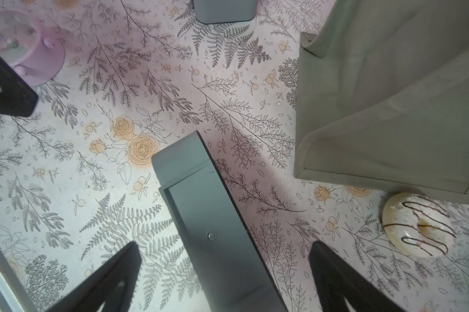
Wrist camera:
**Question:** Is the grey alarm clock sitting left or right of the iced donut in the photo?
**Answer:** Left.

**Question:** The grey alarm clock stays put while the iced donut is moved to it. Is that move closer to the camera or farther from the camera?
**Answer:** Closer.

